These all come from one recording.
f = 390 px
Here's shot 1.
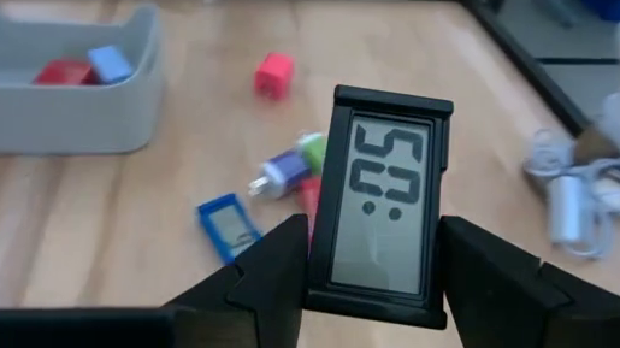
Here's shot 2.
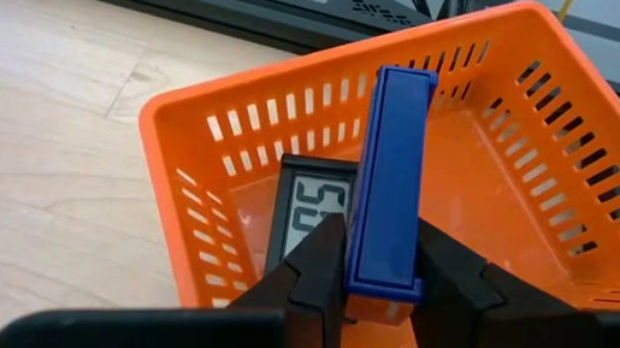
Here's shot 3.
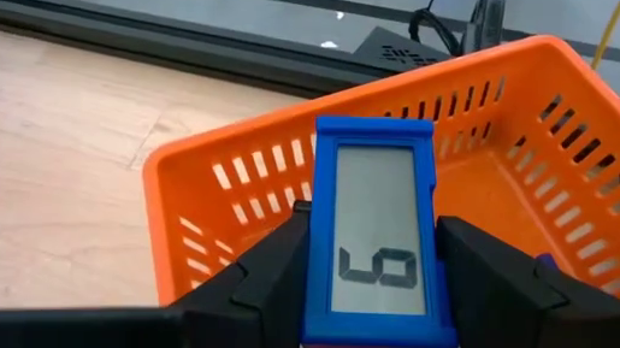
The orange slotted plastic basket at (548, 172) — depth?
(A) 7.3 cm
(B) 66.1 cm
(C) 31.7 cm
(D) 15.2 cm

D

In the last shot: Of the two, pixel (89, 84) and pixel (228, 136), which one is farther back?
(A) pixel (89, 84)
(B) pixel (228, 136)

A

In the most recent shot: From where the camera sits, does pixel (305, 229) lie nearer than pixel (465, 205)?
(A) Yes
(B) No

A

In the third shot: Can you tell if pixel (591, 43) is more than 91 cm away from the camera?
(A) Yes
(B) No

A

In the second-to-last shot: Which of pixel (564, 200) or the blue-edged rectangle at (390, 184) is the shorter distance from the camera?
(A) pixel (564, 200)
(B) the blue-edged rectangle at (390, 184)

B

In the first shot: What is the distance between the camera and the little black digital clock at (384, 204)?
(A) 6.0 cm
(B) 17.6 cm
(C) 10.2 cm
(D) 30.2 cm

C

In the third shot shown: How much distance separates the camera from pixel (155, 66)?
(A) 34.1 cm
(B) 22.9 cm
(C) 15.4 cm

B

